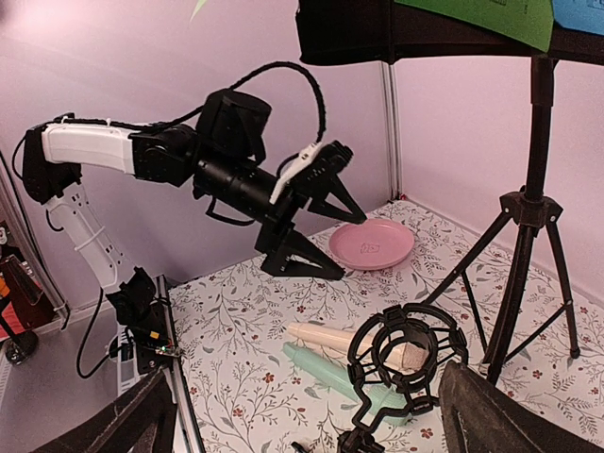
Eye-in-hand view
Give me the fingertip distance to the green sheet seen at (525, 21). Tell me briefly.

0.246m, roughly.

